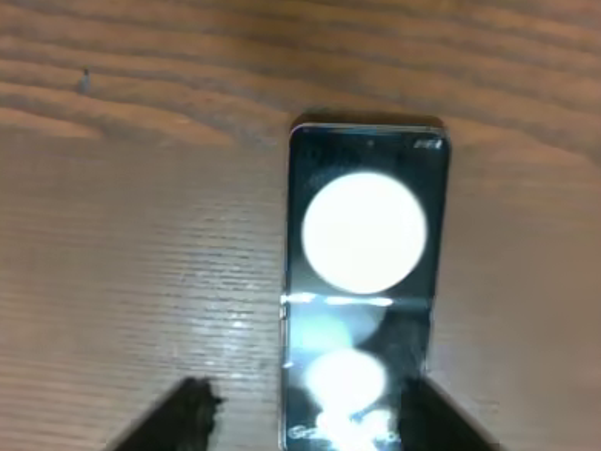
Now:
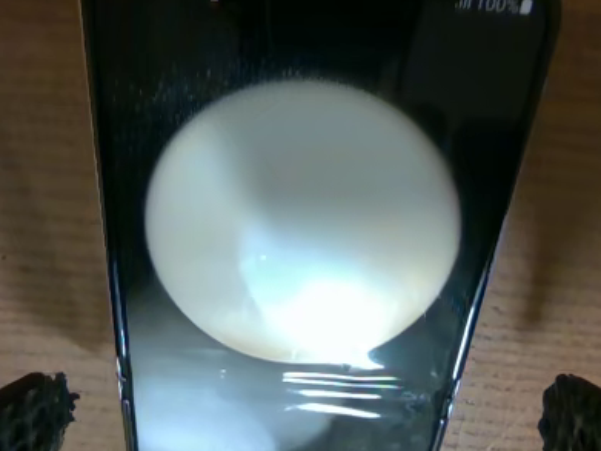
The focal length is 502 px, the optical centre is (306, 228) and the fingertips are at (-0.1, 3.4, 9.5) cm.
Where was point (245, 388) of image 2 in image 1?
[339, 309]
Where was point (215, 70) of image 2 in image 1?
[333, 169]
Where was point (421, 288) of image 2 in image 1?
[412, 256]
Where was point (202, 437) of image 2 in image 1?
[319, 338]
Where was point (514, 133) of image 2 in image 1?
[441, 188]
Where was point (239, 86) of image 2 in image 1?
[342, 176]
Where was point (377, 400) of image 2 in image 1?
[398, 312]
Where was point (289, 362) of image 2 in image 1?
[359, 293]
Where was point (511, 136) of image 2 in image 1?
[440, 189]
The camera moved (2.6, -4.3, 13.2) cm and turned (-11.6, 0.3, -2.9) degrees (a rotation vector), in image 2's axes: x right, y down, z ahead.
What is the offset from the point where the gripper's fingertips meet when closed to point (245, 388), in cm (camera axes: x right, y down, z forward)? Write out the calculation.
In image 1: (339, 309)
Lens distortion: small
Corrected for the turn = (339, 309) rotated by (11.6, -0.3, 2.9) degrees = (334, 208)
Shift in y = 208 − 388 = -180 px
Pixels from centre = 208 − 228 = -20 px
Depth = (focal length × move down − pixels from centre × move ahead) ÷ shift = (502 × (-4.3) − (-20) × 13.2) ÷ (-180) = (-2158.6 − (-264)) ÷ (-180) = -1894.6 ÷ (-180) = 10.5 cm
Right of the camera = (x − centre x) × depth ÷ focal length = (245 − 306) × 10.5 ÷ 502 = -1.3 cm
Down from the camera = (y − centre y) × depth ÷ focal length = (388 − 228) × 10.5 ÷ 502 = 3.3 cm
Offset = (right, down, depth) − fingertips = (-1.3, 3.3, 10.5) − (-0.1, 3.4, 9.5) = (-1.2, -0.1, 1.0) cm
Between the fingers? maybe
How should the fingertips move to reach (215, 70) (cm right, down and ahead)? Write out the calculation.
In image 1: (333, 169)
Lens distortion: small
Corrected for the turn = (333, 169) rotated by (11.6, -0.3, 2.9) degrees = (337, 64)
Shift in x = 337 − 215 = 122 px
Pixels from centre = 337 − 306 = 31 px
Depth = (focal length × move right − pixels from centre × move ahead) ÷ shift = (502 × 2.6 − 31 × 13.2) ÷ 122 = (1305.2 − 409.2) ÷ 122 = 896 ÷ 122 = 7.3 cm
Right of the camera = (x − centre x) × depth ÷ focal length = (215 − 306) × 7.3 ÷ 502 = -1.3 cm
Down from the camera = (y − centre y) × depth ÷ focal length = (70 − 228) × 7.3 ÷ 502 = -2.3 cm
Offset = (right, down, depth) − fingertips = (-1.3, -2.3, 7.3) − (-0.1, 3.4, 9.5) = (-1.2, -5.7, -2.2) cm
Between the fingers? no
